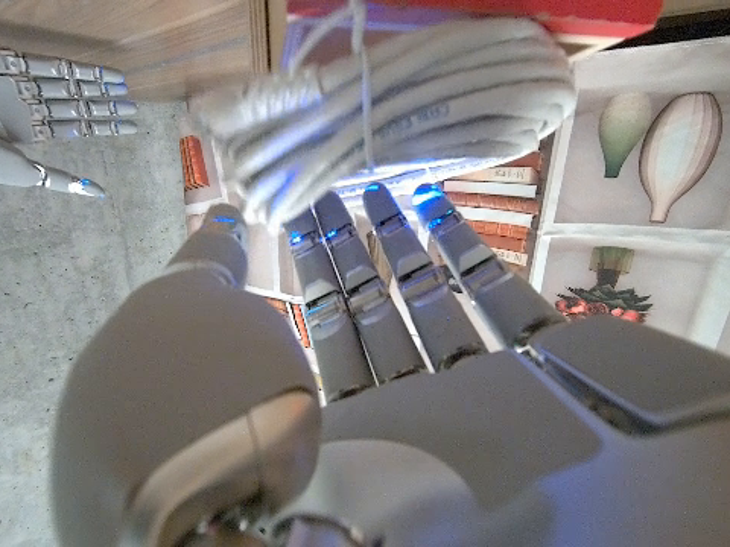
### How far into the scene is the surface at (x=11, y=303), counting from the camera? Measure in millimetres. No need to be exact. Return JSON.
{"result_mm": 635}

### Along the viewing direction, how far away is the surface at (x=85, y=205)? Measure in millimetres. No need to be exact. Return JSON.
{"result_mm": 739}

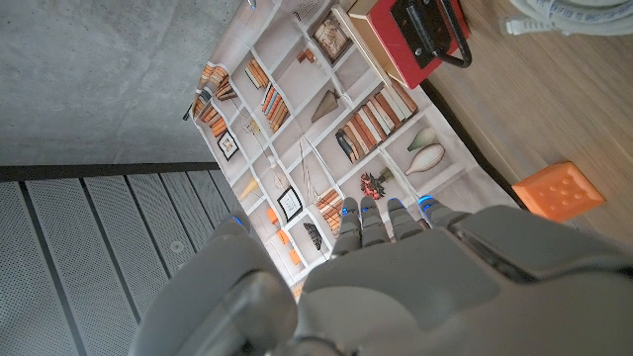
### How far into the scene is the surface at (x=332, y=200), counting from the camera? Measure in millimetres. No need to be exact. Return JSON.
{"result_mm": 819}

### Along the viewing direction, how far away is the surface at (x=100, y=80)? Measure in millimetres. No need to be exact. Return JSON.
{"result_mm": 973}

